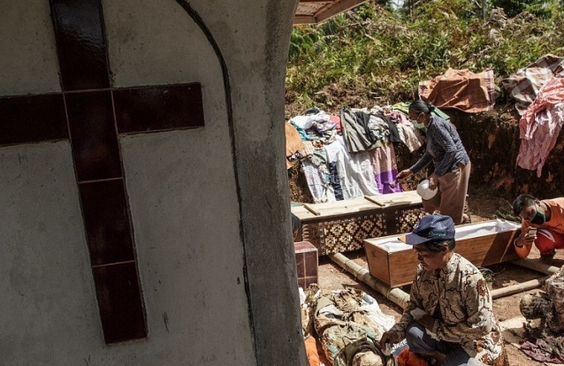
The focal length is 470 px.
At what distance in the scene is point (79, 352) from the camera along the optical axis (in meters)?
2.09

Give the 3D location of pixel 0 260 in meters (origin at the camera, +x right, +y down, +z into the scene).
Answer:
(-1.16, 0.32, 1.98)

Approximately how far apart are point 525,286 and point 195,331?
4.81 metres

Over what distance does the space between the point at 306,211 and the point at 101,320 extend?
17.4 ft

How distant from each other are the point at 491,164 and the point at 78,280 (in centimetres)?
940

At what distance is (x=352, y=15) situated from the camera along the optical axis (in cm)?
1629

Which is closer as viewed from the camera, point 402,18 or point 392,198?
point 392,198

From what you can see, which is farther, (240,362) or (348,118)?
(348,118)

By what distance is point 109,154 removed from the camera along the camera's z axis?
2.00 metres

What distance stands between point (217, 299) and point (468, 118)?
9.28m

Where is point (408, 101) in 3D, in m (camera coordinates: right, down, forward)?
(3.00, -1.93, 11.16)

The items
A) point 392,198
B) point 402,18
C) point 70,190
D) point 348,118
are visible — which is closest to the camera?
point 70,190

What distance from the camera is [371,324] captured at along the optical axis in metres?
4.35

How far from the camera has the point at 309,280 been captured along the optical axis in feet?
19.0

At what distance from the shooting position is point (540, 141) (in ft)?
27.3

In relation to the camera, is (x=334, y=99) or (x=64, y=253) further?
(x=334, y=99)

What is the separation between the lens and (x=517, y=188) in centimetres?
907

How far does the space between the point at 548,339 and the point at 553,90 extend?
574cm

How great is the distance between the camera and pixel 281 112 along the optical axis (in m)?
2.20

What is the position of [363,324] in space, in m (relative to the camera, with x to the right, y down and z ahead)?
(0.76, 1.31, 4.31)

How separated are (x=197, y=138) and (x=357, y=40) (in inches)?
535

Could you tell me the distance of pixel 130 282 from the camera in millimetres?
2081

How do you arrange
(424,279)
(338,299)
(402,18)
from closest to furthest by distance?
1. (424,279)
2. (338,299)
3. (402,18)
